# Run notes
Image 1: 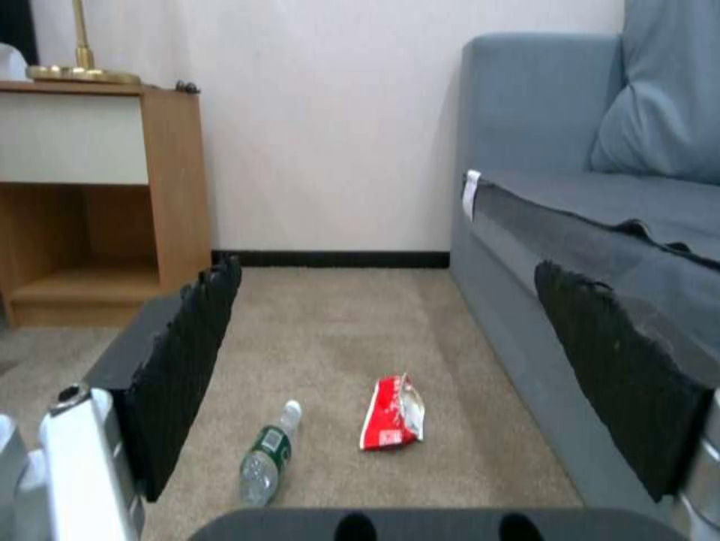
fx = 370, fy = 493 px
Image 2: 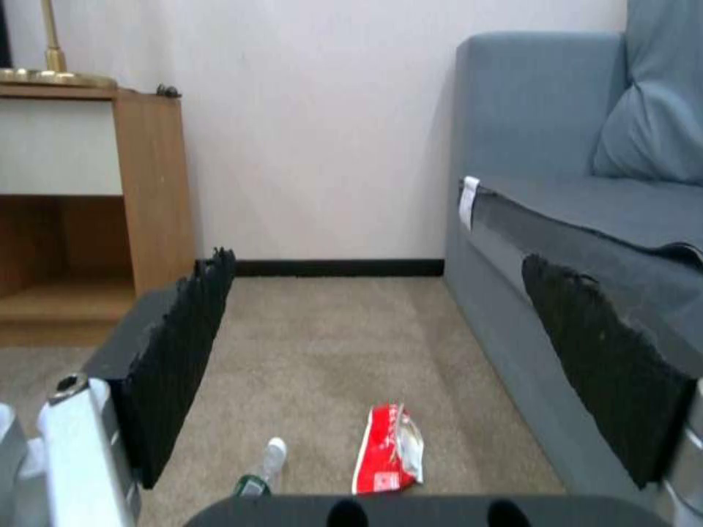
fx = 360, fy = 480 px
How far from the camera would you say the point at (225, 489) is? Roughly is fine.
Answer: 54 cm
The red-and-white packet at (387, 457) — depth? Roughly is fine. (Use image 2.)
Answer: 57 cm
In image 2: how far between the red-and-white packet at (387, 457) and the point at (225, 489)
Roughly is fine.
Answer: 25 cm
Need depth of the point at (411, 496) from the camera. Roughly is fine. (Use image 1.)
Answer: 55 cm
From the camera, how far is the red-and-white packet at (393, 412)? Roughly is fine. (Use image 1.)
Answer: 67 cm
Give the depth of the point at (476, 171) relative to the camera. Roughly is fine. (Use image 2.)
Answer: 102 cm
